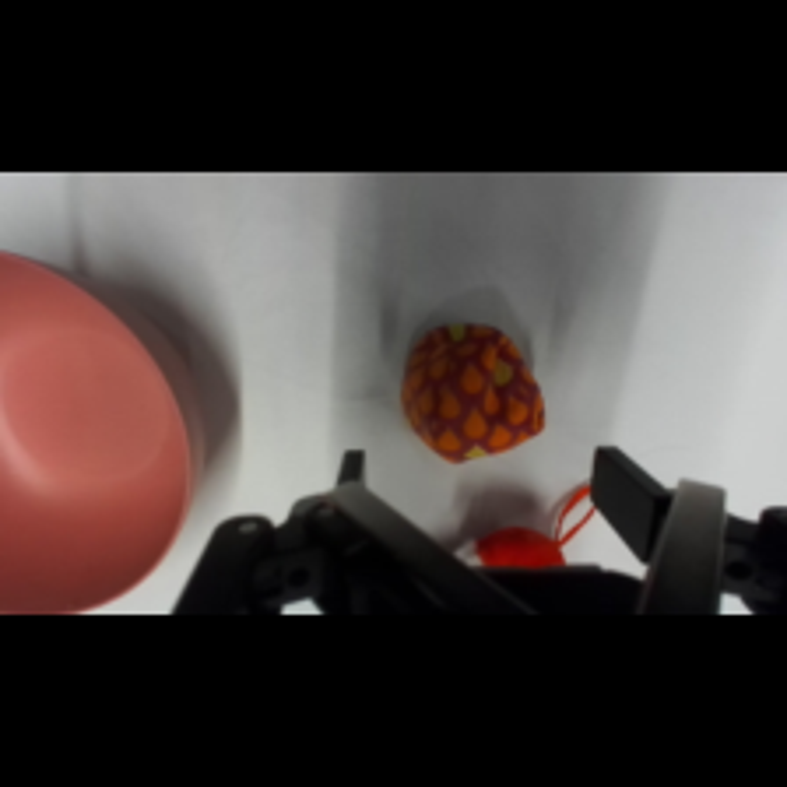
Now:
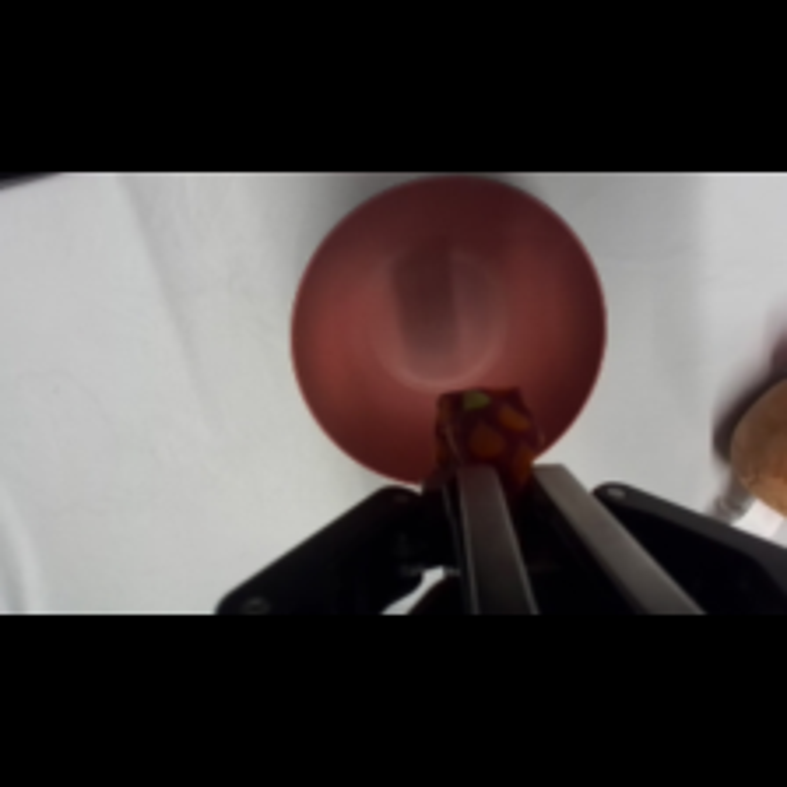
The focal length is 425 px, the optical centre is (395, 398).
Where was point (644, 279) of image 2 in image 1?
[333, 416]
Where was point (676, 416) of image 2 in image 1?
hidden
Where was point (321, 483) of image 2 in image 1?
out of view
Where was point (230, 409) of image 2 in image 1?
out of view
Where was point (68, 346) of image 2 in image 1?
out of view
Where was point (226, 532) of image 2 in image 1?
out of view
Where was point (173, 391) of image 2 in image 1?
out of view
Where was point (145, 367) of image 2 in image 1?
out of view
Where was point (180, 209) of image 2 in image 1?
out of view
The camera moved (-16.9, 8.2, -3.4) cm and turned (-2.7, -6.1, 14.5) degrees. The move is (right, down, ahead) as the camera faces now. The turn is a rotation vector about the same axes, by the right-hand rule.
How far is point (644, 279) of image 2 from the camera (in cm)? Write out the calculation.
Match in image 1: (333, 416)
Lens distortion: small
Corrected for the turn = (333, 416) rotated by (2.7, 6.1, -14.5) degrees = (382, 405)
Shift in x = 382 − 644 = -262 px
Pixels from centre = 382 − 395 = -13 px
Depth = (focal length × move right − pixels from centre × move ahead) ÷ shift = (425 × (-16.9) − (-13) × (-3.4)) ÷ (-262) = (-7182.5 − 44.2) ÷ (-262) = -7226.7 ÷ (-262) = 27.6 cm
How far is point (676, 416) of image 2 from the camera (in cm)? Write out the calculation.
Match in image 1: hidden, so can't triangulate
Depth ≈ 30.2 cm
